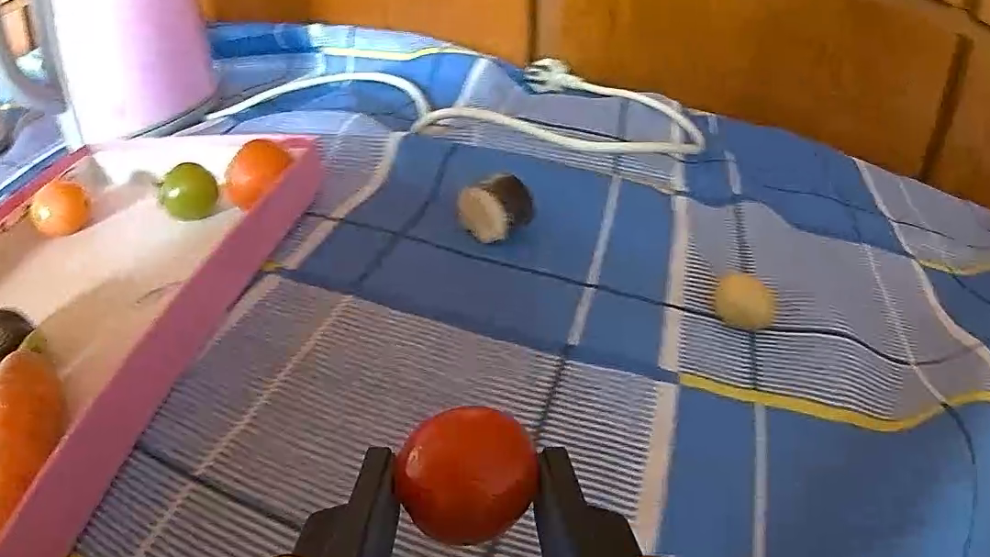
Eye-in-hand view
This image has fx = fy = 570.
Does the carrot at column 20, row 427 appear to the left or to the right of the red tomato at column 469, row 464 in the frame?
left
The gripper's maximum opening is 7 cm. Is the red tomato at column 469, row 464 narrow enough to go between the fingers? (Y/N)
Y.
